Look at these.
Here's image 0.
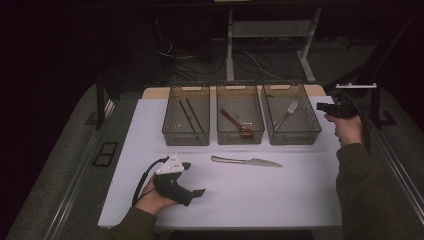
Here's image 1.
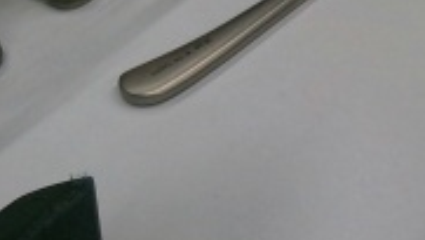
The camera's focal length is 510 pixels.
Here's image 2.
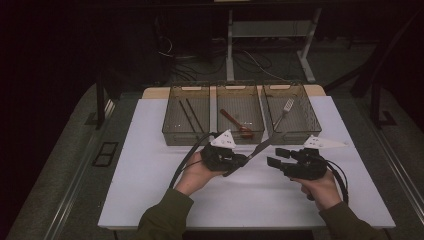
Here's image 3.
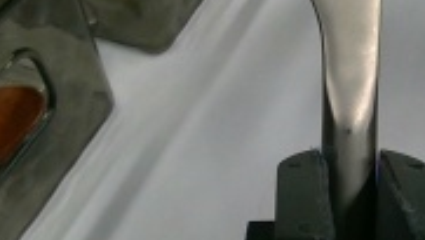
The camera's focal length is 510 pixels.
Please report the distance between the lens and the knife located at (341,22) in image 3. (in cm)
9.9 cm.

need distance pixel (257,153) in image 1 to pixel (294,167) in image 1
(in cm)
1.4 cm.

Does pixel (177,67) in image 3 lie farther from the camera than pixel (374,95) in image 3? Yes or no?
Yes.

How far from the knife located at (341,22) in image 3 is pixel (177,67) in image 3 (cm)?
16.1 cm.

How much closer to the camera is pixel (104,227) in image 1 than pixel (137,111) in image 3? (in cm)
7.9 cm.

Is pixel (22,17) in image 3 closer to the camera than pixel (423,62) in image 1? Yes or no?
Yes.

